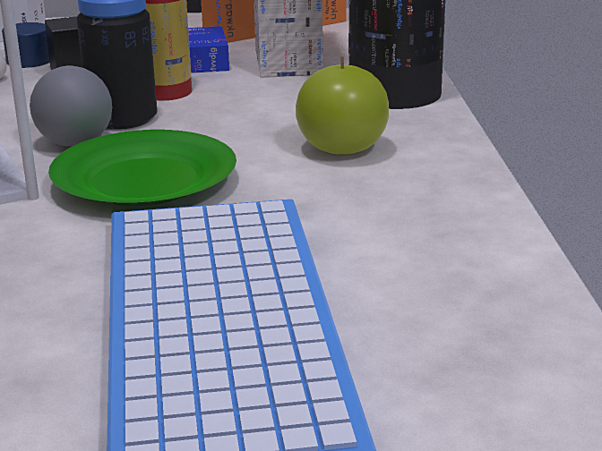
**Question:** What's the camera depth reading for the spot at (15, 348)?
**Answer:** 64.4 centimetres

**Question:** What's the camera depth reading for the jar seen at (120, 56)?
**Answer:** 92.4 centimetres

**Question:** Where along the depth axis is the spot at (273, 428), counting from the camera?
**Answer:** 54.4 centimetres

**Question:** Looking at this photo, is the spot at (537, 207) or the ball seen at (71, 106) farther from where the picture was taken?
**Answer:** the spot at (537, 207)

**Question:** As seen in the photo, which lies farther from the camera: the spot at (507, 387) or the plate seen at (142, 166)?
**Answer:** the plate seen at (142, 166)

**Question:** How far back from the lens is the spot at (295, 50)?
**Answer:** 106.9 centimetres

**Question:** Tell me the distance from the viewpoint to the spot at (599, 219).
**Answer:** 270.4 centimetres

